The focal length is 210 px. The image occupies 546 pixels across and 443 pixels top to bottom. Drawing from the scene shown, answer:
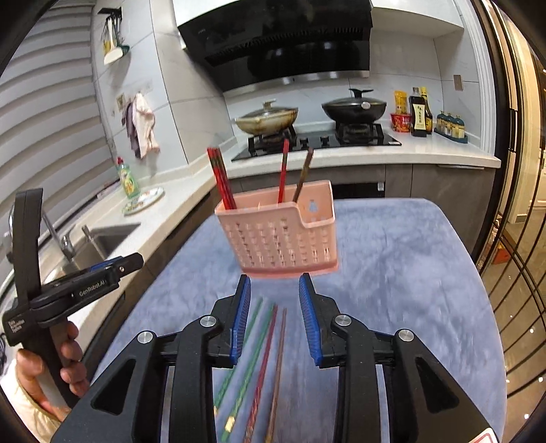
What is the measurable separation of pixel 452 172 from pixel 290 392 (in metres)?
0.944

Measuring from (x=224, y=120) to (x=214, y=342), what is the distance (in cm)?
135.1

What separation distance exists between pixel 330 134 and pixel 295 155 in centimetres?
37.3

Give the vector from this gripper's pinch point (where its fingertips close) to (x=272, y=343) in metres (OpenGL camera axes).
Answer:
(-0.003, -0.128, -0.142)

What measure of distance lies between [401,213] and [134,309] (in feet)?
2.169

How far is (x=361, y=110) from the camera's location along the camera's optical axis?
29.10 inches

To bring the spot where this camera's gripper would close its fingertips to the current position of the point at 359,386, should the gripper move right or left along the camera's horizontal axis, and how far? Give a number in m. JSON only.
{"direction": "right", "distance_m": 0.023}

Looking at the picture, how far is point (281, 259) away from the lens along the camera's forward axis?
357 millimetres

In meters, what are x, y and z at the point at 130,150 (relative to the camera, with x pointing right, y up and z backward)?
(-0.748, 0.410, -0.860)

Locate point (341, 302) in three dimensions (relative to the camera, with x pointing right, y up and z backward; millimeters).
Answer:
(103, -113, -301)

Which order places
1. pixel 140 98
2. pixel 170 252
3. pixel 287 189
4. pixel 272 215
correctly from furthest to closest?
1. pixel 140 98
2. pixel 170 252
3. pixel 287 189
4. pixel 272 215

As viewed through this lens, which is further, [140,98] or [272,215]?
[140,98]

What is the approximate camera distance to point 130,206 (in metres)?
0.720

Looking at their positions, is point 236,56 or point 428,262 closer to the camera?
point 428,262

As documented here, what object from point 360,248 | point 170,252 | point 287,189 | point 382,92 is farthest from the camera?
point 382,92

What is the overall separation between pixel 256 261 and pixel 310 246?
0.332 ft

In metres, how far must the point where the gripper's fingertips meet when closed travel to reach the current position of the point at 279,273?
0.250

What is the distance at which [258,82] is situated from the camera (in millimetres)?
1023

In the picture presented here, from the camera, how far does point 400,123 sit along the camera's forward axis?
0.900 metres

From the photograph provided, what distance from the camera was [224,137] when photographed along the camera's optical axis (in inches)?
46.79

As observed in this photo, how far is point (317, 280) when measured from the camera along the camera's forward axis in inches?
13.83

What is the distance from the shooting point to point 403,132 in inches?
36.14

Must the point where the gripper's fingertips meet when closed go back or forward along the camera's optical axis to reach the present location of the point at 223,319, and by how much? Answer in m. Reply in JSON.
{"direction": "back", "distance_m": 0.050}

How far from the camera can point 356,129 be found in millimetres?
889

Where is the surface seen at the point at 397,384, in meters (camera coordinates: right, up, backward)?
(0.039, -0.050, -0.045)

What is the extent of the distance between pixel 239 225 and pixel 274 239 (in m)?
0.060

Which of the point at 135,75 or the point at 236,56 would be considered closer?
the point at 135,75
